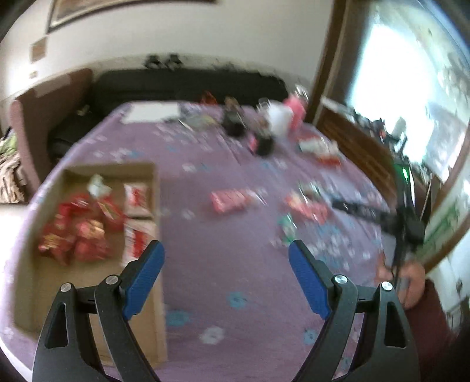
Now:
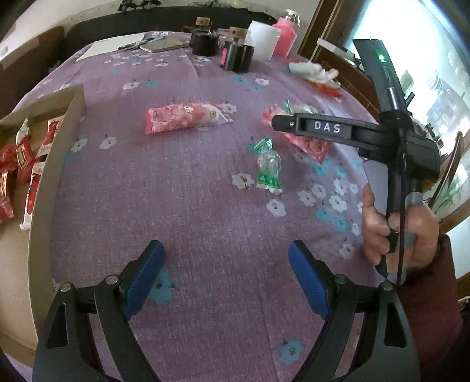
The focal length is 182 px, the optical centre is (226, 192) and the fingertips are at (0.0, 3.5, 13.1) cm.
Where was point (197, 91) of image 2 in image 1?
[241, 178]
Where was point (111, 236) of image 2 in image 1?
[205, 276]
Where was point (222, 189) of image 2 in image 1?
[265, 249]
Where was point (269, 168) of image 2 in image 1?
[290, 234]
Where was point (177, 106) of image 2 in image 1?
[231, 192]
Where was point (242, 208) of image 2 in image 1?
[277, 259]
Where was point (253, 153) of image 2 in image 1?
[281, 225]
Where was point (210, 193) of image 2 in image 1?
[259, 251]
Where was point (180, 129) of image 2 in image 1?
[236, 209]
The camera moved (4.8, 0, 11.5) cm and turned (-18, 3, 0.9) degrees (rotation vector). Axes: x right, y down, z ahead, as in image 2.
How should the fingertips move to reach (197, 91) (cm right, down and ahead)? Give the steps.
Same point in image 1: (241, 178)
Lens distortion: too large to triangulate
Depth ≈ 22.4 cm
Right of the camera ≈ -4.0 cm
Down from the camera ≈ -14.3 cm
From the fingertips = (right, down, depth) - fingertips = (-4.0, -14.3, 22.4) - (0.0, 3.5, 13.1) = (-4.0, -17.8, 9.3) cm
Between the fingers? no
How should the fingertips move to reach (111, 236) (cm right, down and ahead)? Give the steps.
Same point in image 1: (205, 276)
Lens distortion: too large to triangulate
Depth ≈ 11.1 cm
Right of the camera ≈ -8.5 cm
Down from the camera ≈ 3.2 cm
From the fingertips = (right, down, depth) - fingertips = (-8.5, 3.2, 11.1) - (0.0, 3.5, 13.1) = (-8.5, -0.3, -2.0) cm
Between the fingers? no
